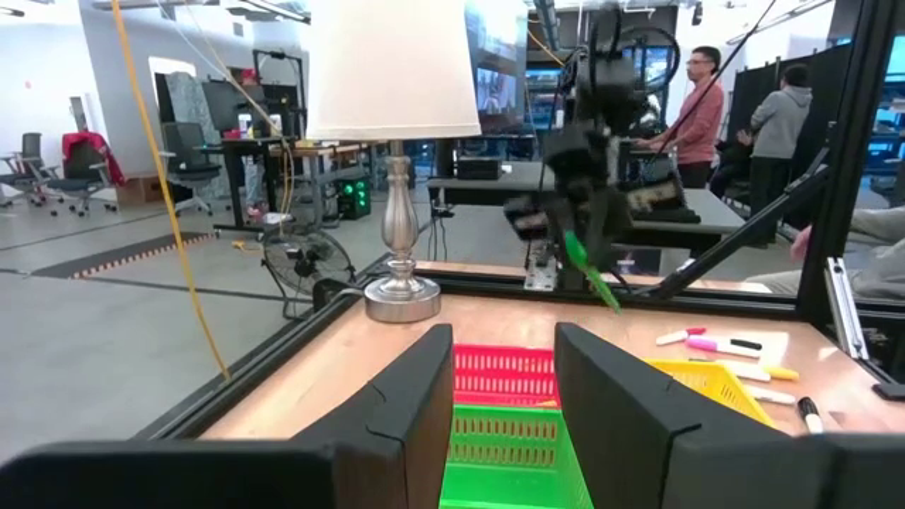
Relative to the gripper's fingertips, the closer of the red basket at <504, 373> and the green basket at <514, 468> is the green basket.
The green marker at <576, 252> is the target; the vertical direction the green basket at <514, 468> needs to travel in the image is up.
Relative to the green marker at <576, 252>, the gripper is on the left.
